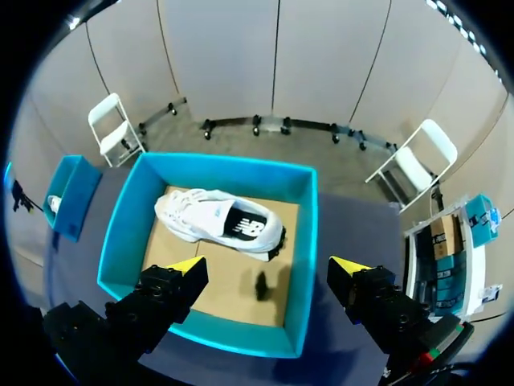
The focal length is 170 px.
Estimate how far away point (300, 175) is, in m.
0.297
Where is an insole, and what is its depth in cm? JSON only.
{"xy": [243, 225], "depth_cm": 32.7}
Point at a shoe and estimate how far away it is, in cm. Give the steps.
Location: (210, 224)
Opposite edges: (214, 241), (227, 193)
Size in pixels = sqrt((227 - 214)^2 + (241 - 193)^2) = 50 px
Actual size: about 8.4 cm
Depth = focal length * actual size / size in pixels = 170 * 8.4 / 50 = 28.6 cm
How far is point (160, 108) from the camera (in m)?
1.697
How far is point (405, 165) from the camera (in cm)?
94.6
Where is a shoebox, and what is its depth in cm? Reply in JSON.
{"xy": [227, 319], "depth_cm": 27.2}
